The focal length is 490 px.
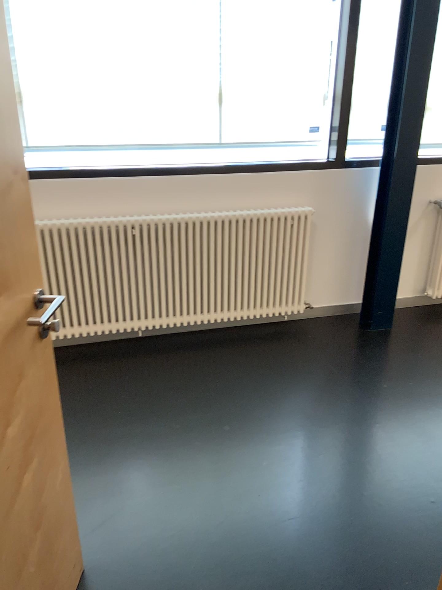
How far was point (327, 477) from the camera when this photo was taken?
2.11m

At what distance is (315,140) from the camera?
3213 mm

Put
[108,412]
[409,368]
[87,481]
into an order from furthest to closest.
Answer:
[409,368] → [108,412] → [87,481]

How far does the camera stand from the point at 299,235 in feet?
10.6

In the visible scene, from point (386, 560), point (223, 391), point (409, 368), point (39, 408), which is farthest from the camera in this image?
point (409, 368)

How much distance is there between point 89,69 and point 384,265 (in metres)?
2.17

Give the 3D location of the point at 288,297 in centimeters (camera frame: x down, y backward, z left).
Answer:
(6, -339, -47)

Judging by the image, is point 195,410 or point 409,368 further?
point 409,368

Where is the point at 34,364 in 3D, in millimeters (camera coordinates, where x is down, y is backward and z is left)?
(195, -1266, 478)

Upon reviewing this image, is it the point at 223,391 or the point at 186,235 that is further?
the point at 186,235

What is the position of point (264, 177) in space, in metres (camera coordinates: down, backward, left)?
(-0.70, -3.11, -0.28)

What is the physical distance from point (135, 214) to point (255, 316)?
1070 mm

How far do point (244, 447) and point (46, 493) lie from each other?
1.10 metres

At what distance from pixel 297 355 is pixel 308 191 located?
1.07m

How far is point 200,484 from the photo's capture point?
6.79 feet

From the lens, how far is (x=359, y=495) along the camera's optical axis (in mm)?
2012

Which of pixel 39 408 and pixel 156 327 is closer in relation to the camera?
pixel 39 408

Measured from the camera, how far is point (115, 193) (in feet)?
9.57

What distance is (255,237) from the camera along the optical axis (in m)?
3.15

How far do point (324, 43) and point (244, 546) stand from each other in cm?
281

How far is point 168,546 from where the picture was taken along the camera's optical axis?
1.78 meters

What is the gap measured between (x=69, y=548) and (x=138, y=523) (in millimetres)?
358

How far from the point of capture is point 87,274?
300 cm
